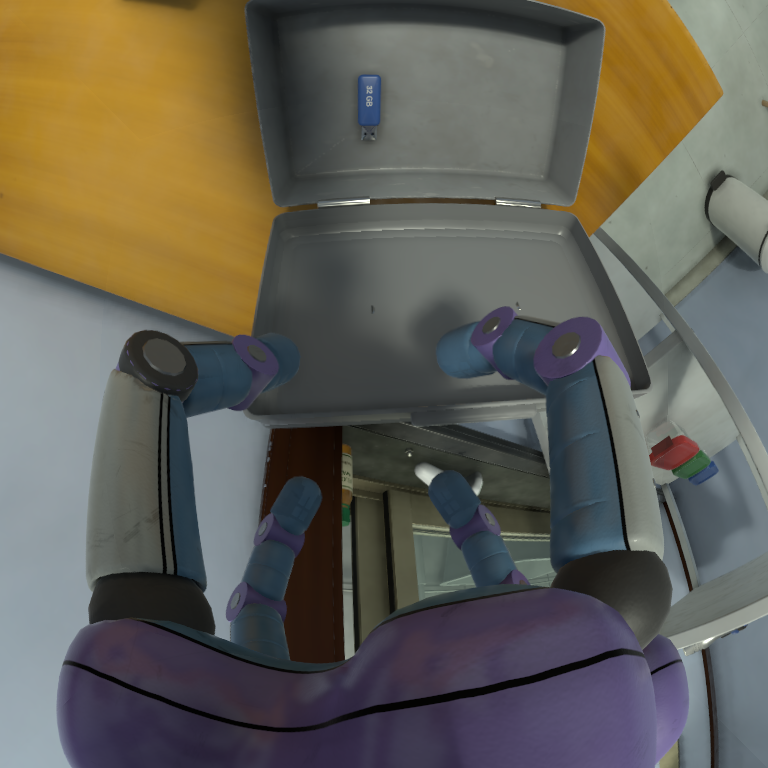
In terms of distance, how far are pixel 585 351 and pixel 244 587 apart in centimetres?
16.1

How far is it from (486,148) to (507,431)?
524 millimetres

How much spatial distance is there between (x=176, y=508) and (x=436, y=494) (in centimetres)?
14.4

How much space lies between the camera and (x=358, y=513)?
1.894 feet

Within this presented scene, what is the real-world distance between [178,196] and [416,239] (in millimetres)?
232

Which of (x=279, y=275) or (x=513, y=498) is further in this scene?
(x=513, y=498)

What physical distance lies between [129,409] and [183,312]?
0.38 meters

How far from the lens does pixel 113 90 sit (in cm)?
17.7

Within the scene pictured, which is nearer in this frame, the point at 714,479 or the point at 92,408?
the point at 92,408

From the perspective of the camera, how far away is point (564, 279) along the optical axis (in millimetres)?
255

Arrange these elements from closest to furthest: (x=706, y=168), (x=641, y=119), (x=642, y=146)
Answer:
1. (x=641, y=119)
2. (x=642, y=146)
3. (x=706, y=168)

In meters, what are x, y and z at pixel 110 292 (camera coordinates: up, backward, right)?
(0.112, -0.345, -0.335)

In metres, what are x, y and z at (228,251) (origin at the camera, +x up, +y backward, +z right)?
(0.136, -0.330, -0.159)

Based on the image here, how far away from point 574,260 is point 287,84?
27.6 cm

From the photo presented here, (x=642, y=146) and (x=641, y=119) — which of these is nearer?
(x=641, y=119)

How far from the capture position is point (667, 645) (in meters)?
0.04

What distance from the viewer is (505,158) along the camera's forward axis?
268 mm

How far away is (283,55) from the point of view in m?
0.19

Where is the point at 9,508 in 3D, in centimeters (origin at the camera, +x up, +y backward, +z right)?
(-10.9, -18.0, -32.9)

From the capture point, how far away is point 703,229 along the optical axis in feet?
3.33

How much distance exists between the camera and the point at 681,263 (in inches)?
45.72

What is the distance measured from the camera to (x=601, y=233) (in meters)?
0.60

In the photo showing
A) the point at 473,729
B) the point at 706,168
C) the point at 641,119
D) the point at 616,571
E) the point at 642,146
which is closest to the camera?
the point at 473,729
